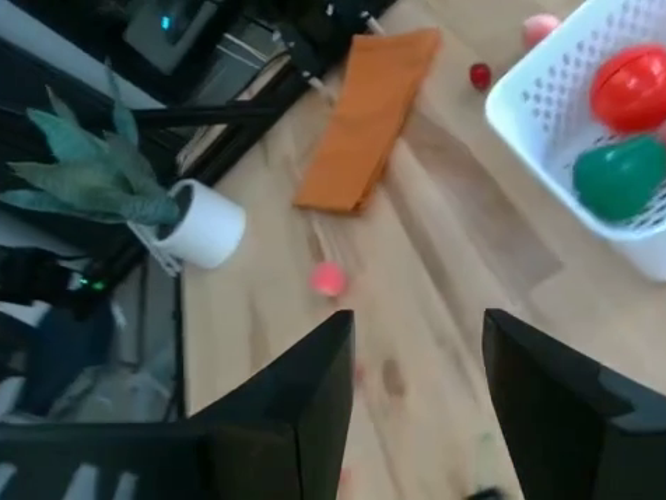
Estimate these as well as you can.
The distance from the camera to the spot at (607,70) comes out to 0.268 m.
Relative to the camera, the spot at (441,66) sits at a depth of 0.468 m.
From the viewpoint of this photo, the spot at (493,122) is 0.270 m away.
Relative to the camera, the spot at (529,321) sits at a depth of 0.293 m.
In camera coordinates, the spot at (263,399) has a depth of 0.065 m.
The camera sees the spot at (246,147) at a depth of 0.695 m.
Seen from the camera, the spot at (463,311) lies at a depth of 0.331 m.
